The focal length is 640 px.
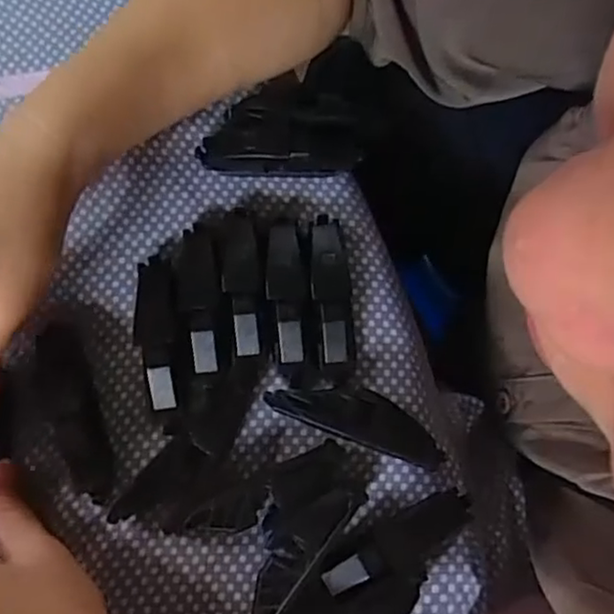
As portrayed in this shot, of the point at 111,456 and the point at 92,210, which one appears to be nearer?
the point at 111,456

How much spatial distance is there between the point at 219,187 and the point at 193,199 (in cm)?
1.5

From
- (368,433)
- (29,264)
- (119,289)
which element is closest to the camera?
(29,264)

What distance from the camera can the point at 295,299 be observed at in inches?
11.41

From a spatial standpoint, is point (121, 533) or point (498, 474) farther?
point (498, 474)

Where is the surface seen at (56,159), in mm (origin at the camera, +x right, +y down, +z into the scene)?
(-97, -57, 250)

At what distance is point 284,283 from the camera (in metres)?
0.291

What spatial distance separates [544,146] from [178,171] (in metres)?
0.181

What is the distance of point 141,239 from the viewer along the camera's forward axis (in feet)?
1.042

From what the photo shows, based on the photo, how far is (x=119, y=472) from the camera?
288 mm

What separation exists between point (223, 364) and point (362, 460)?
77 millimetres

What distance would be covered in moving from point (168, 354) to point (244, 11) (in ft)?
0.534

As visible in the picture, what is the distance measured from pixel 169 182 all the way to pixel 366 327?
123mm

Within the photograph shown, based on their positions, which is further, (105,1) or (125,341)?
(105,1)

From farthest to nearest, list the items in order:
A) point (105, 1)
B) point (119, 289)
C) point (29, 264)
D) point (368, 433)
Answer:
point (105, 1)
point (119, 289)
point (368, 433)
point (29, 264)

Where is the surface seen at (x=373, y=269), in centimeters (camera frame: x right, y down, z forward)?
(3.3, -1.8, 31.6)

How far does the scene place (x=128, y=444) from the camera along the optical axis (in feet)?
0.954

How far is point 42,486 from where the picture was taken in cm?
28.5

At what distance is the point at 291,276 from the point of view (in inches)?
11.49

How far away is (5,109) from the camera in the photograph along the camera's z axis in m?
0.328

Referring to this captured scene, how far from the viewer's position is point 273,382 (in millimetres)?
300

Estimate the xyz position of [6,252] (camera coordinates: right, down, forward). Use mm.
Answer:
(-113, -21, 243)
